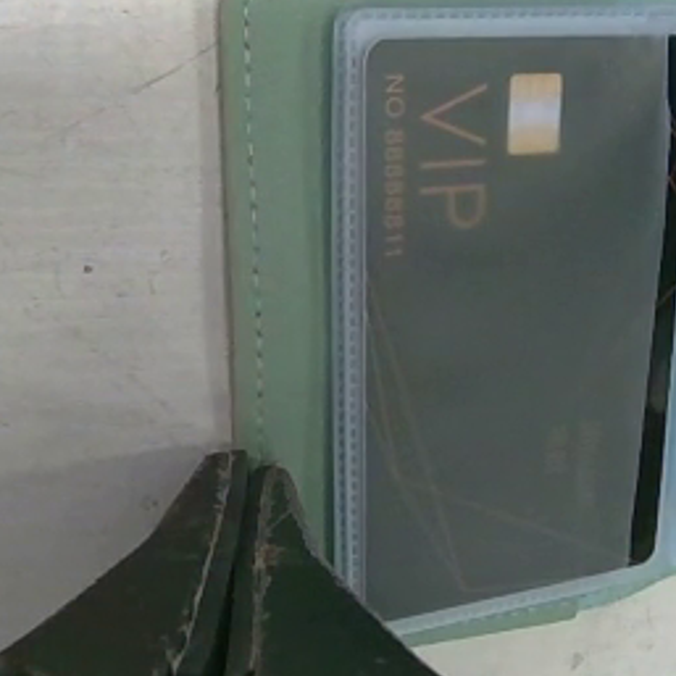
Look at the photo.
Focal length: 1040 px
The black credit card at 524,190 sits 14.7 centimetres from the camera.
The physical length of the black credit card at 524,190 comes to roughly 8.5 centimetres.
